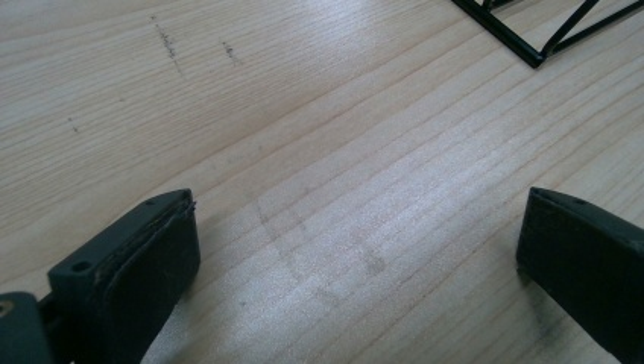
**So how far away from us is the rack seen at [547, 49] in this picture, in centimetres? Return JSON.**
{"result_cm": 13}

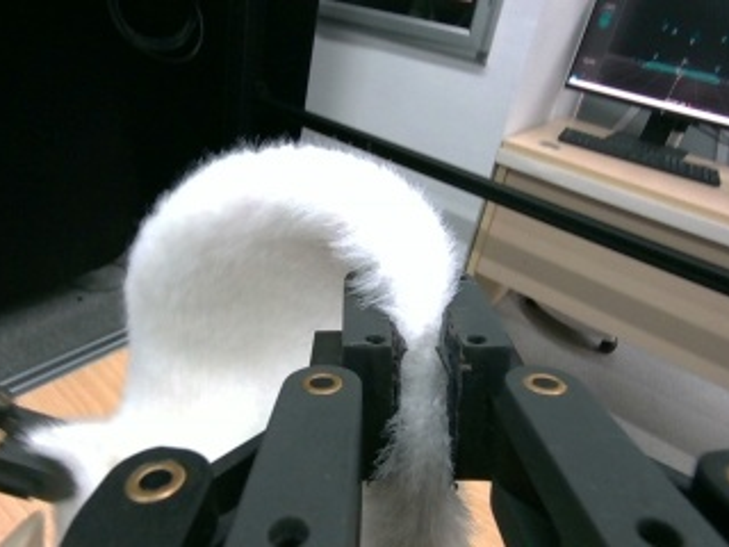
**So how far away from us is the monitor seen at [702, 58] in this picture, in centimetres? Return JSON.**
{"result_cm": 129}

